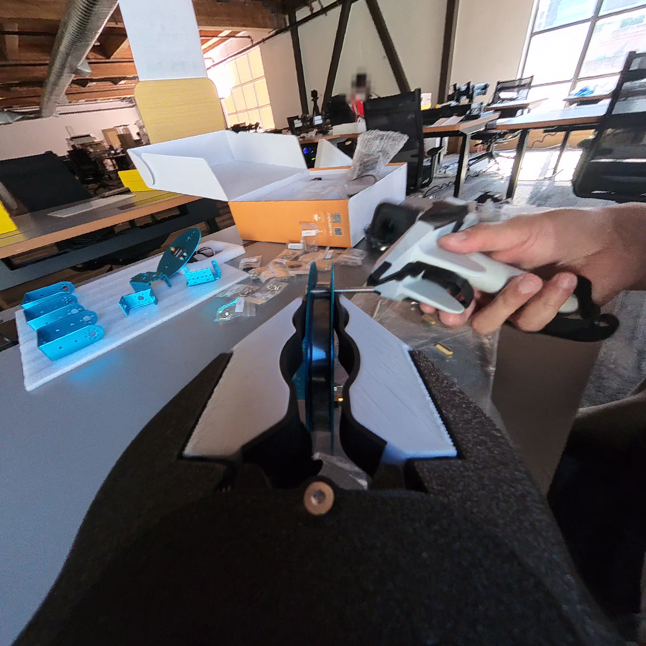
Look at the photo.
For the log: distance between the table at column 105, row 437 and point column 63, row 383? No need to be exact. 5 inches.
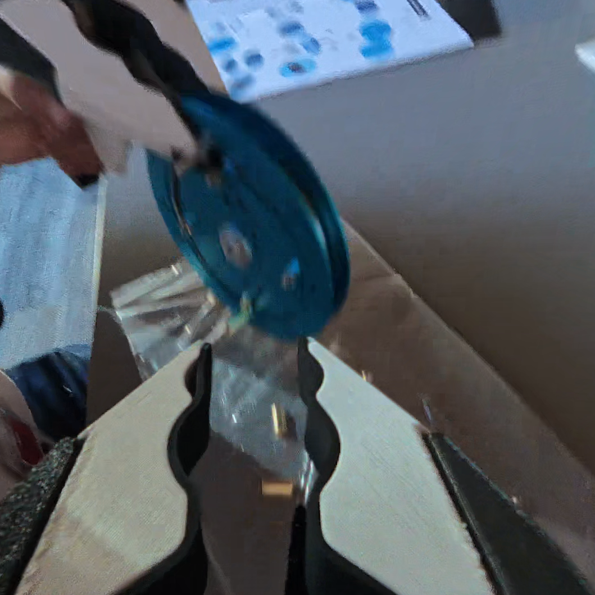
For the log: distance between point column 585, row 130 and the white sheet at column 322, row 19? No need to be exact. 13 inches.
